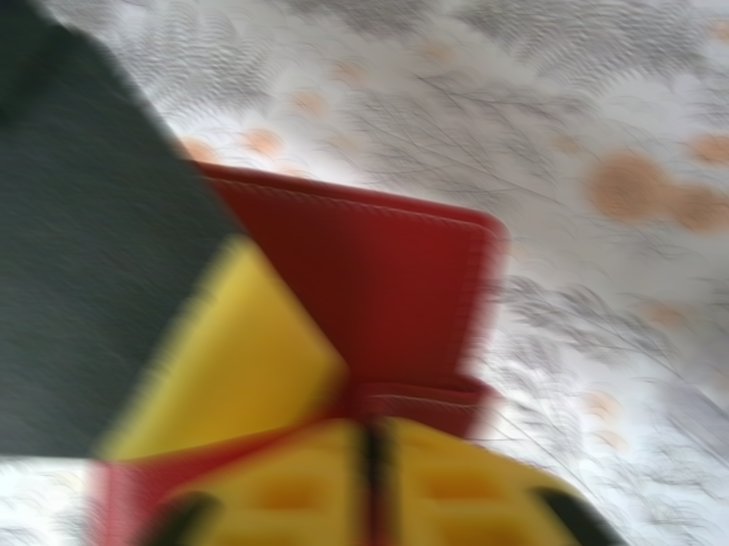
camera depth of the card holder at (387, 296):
3.9 inches
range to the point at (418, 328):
4.0 inches
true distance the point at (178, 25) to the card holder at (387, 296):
13.9 inches
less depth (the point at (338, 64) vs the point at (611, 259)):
The point at (611, 259)
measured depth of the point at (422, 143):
11.6 inches
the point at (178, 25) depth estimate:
13.7 inches
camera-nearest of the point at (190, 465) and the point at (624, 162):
The point at (190, 465)
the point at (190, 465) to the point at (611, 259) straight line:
9.9 inches
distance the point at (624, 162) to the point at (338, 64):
7.9 inches
